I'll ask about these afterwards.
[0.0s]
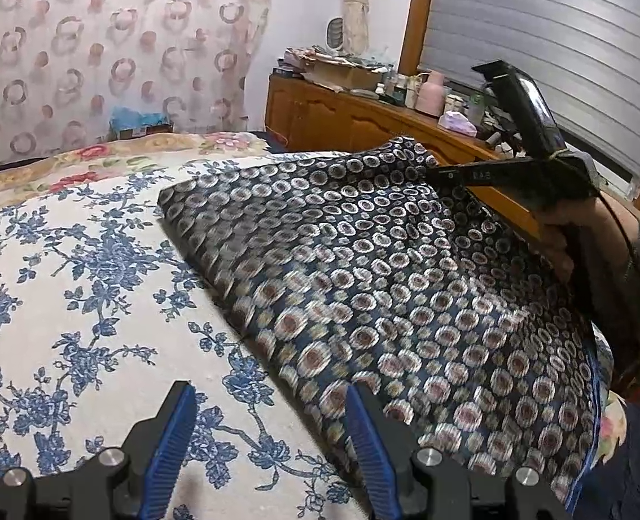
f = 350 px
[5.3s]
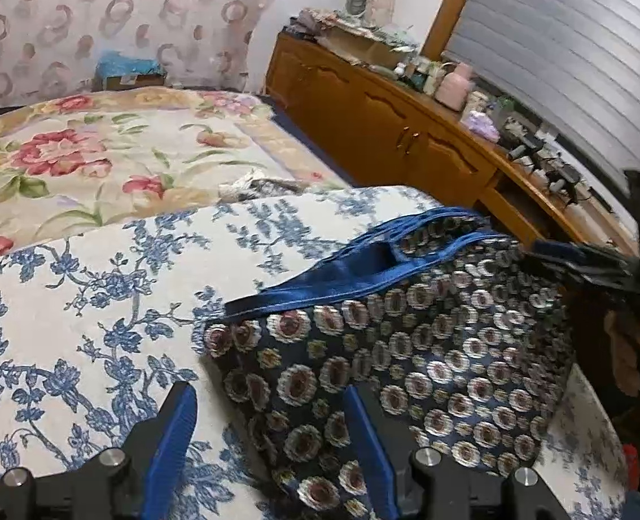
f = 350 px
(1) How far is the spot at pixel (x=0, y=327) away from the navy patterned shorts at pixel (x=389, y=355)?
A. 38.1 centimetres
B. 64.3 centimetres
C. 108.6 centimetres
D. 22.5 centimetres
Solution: D. 22.5 centimetres
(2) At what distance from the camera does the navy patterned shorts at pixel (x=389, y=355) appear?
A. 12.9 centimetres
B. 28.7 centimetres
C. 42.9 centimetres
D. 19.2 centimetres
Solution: D. 19.2 centimetres
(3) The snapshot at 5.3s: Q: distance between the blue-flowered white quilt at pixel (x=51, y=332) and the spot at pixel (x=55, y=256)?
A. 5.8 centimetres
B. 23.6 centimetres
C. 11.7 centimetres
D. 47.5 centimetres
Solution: A. 5.8 centimetres
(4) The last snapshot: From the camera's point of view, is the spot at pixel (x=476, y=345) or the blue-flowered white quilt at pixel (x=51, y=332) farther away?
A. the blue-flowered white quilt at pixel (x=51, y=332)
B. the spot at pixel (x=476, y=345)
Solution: B. the spot at pixel (x=476, y=345)
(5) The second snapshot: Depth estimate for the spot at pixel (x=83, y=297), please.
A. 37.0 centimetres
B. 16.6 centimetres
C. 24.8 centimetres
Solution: B. 16.6 centimetres
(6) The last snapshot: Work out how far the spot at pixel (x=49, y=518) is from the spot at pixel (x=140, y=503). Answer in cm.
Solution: 2.7 centimetres.
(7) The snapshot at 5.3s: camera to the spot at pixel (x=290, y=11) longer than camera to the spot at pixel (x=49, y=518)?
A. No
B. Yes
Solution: B. Yes
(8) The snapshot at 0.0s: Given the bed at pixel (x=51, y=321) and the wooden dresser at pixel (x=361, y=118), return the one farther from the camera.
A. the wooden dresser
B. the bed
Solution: A. the wooden dresser
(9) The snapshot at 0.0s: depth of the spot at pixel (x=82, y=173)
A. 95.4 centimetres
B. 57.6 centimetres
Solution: A. 95.4 centimetres
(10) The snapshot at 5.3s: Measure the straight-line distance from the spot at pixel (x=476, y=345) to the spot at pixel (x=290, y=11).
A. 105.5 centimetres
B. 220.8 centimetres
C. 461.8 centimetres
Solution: B. 220.8 centimetres
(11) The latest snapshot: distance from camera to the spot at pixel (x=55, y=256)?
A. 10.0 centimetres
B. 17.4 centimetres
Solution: B. 17.4 centimetres
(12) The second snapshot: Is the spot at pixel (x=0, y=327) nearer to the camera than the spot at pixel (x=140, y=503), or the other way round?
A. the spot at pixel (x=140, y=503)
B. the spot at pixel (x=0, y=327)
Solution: A. the spot at pixel (x=140, y=503)
